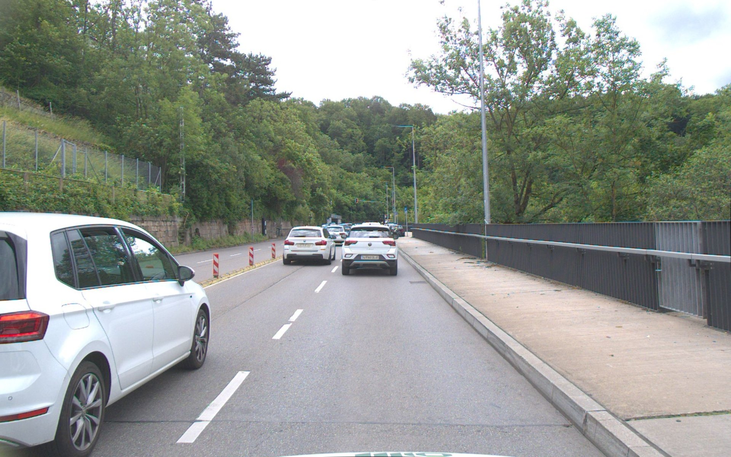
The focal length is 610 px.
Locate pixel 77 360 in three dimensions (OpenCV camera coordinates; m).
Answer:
(-1.82, 0.80, 3.80)

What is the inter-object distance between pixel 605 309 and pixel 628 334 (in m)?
2.11

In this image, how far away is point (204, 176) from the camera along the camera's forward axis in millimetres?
40562

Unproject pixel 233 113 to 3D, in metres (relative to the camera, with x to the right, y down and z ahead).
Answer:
(-12.30, -9.43, 54.61)

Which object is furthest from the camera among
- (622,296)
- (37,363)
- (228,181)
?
(228,181)

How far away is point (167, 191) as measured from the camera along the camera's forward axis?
40.4 metres

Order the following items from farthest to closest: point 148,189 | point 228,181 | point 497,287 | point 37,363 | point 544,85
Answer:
point 228,181 → point 148,189 → point 544,85 → point 497,287 → point 37,363

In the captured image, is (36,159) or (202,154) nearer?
(36,159)

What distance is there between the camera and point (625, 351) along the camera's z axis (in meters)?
6.72

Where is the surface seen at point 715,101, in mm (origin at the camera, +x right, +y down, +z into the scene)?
(12344, -4226, 22034)

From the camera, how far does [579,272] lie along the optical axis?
1289 cm

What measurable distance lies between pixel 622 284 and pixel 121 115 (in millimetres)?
43514

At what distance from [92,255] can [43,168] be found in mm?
23019

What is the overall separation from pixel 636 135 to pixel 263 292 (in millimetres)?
16849

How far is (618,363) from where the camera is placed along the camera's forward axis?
622cm

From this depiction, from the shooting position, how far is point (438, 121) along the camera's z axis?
36.0m

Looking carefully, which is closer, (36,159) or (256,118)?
(36,159)

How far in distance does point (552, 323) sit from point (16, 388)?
7.19 meters

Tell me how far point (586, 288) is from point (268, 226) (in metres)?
59.3

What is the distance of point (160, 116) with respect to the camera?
40.5 m

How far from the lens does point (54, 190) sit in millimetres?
22708

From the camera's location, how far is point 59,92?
139 feet

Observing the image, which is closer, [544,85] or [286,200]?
[544,85]
